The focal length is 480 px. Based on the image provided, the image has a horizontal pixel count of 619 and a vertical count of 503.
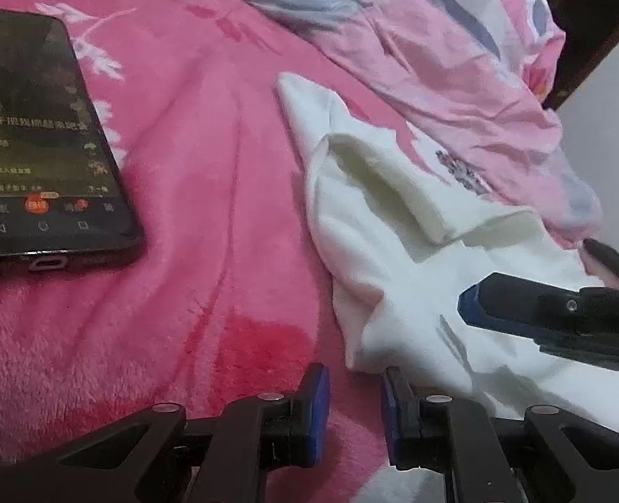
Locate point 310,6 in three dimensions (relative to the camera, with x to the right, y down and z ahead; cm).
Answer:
(-0.6, -36.8, 65.9)

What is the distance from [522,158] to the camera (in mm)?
809

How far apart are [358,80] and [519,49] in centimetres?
53.0

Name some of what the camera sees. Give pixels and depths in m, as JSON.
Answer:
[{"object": "pink blanket", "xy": [200, 112], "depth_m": 0.255}, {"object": "pink patterned quilt", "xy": [418, 3], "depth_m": 0.767}, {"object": "black phone", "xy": [14, 138], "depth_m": 0.141}, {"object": "white sweatshirt", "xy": [418, 253], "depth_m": 0.251}]

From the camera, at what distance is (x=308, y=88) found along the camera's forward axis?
15.31 inches

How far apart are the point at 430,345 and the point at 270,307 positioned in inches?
2.52

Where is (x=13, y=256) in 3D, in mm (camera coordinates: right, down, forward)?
(-83, 1, 116)

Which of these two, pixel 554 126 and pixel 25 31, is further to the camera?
pixel 554 126

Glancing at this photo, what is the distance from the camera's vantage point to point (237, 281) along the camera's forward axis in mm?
178

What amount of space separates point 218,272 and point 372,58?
60.0 centimetres

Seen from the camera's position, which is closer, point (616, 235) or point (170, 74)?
point (170, 74)

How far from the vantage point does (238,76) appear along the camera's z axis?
1.170 feet

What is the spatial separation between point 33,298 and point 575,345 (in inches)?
7.47

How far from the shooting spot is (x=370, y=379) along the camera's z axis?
19.1 cm

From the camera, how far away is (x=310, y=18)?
656mm

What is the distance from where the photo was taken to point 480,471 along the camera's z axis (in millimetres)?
69

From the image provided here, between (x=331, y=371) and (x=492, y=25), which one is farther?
(x=492, y=25)

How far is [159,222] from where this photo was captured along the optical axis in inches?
6.60
